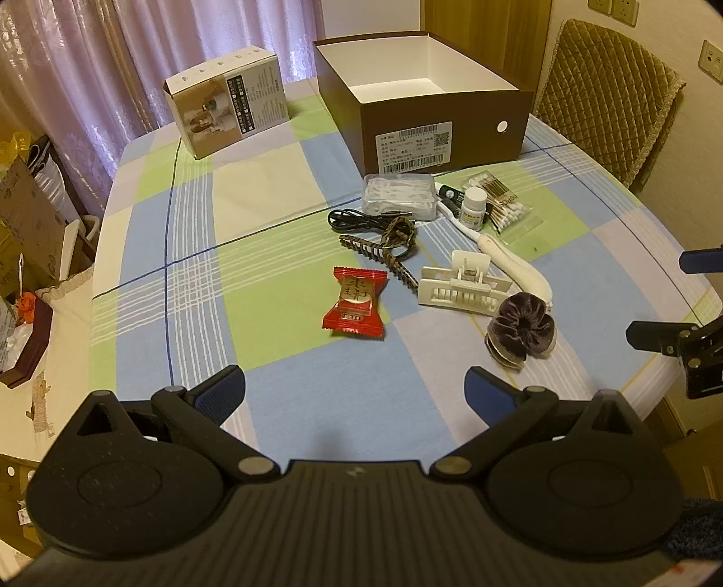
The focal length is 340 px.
Note to self: check how much farther the spot at (437, 25) is from the camera than the carton located at (227, 102). Measure in cm. No need to be exact.

19 cm

Need the closer of the spot at (466, 425) and the table located at (280, 216) to the camera.

the spot at (466, 425)

Estimate depth: the spot at (441, 228). Measure in cm. No need to be exact.

37 cm

What's the depth of the spot at (607, 143) in this frame? Measure in cm. No need to be exact.

70 cm

